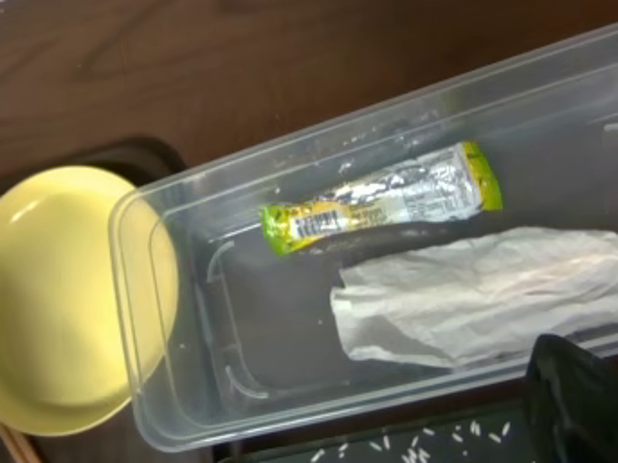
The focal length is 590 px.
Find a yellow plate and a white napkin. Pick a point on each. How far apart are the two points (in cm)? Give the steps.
Yellow plate: pixel (36, 335), depth ≈ 42.9 cm
White napkin: pixel (453, 305), depth ≈ 32.0 cm
Offset across the image ≈ 26.8 cm
Depth offset = 42.9 - 32.0 = 10.9 cm
Total distance = √(offset across the image² + depth offset²) = √(26.8² + 10.9²) = 28.9 cm
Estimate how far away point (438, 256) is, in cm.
33.3
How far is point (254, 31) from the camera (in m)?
0.443
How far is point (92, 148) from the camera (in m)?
0.461
